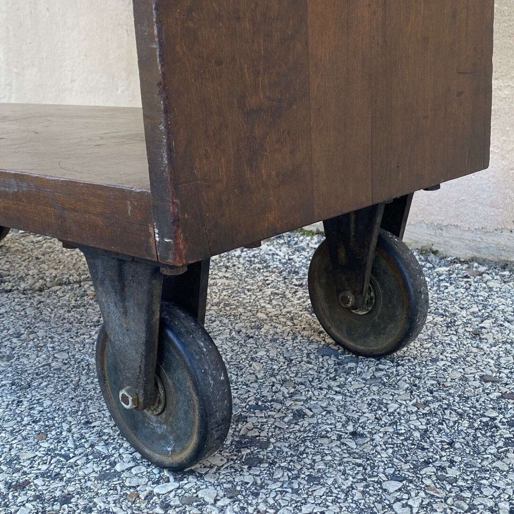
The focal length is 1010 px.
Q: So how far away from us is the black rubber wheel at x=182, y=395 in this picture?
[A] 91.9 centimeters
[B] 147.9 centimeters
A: [A] 91.9 centimeters
